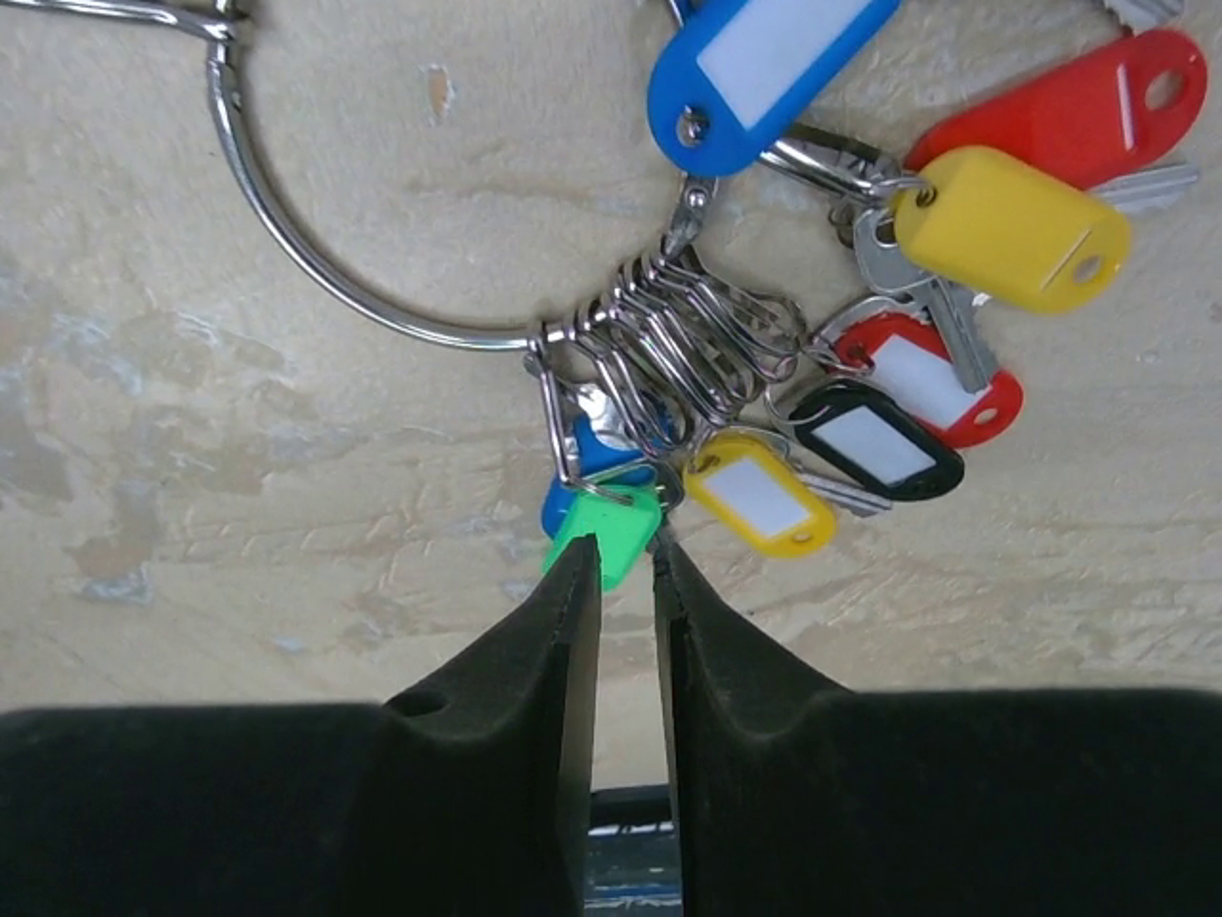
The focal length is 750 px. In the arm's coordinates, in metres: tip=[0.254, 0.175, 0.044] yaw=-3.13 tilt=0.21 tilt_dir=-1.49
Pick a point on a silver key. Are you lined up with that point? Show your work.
Silver key: at (948, 300)
Spot straight below the gripper: (620, 468)
Error right in the image ≈ 0.064 m
Error up in the image ≈ 0.039 m
Image right, in the arm's axes = (cos(yaw), sin(yaw)) = (cos(-3.13), sin(-3.13)) = (-1.000, -0.012)
Image up, in the arm's axes = (-sin(yaw), cos(yaw)) = (0.012, -1.000)
Move = error right × image right + error up × image up = 0.064 × (-1.000, -0.012) + 0.039 × (0.012, -1.000) = (-0.064, -0.040) m
Goal = tip + move = (0.254, 0.175) + (-0.064, -0.040) = (0.190, 0.135) m
Length of the move = √((-0.064)² + (-0.040)²) = 0.075 m
Lined up (within 0.02 m)? 0.075 ≥ 0.02, so no
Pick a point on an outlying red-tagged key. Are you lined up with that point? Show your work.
Outlying red-tagged key: at (1110, 113)
Spot straight below the gripper: (620, 468)
Error right in the image ≈ 0.080 m
Error up in the image ≈ 0.075 m
Image right, in the arm's axes = (cos(yaw), sin(yaw)) = (cos(-3.13), sin(-3.13)) = (-1.000, -0.012)
Image up, in the arm's axes = (-sin(yaw), cos(yaw)) = (0.012, -1.000)
Move = error right × image right + error up × image up = 0.080 × (-1.000, -0.012) + 0.075 × (0.012, -1.000) = (-0.079, -0.076) m
Goal = tip + move = (0.254, 0.175) + (-0.079, -0.076) = (0.175, 0.099) m
Length of the move = √((-0.079)² + (-0.076)²) = 0.110 m
Lined up (within 0.02 m)? 0.110 ≥ 0.02, so no
